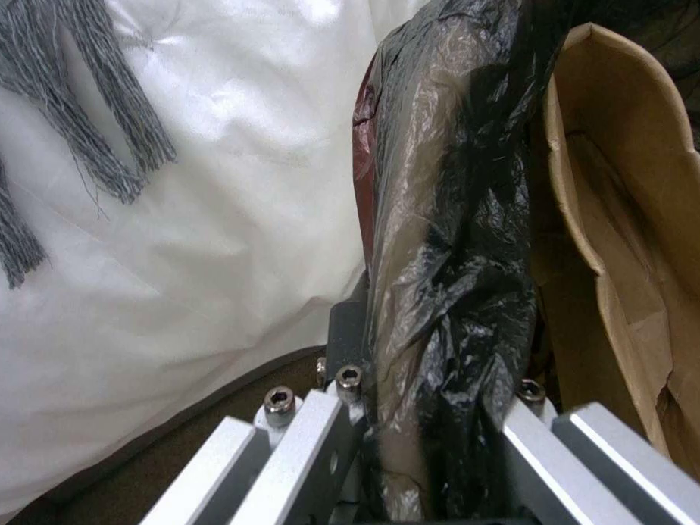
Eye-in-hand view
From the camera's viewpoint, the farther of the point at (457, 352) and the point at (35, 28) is the point at (35, 28).
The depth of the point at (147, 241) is 258 mm.
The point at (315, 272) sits 319 mm from the camera.
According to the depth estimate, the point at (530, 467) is 72 mm from the camera.
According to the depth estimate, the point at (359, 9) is 252 mm from the camera.
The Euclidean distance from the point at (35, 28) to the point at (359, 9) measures 188 mm.
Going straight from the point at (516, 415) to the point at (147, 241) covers 254 mm.
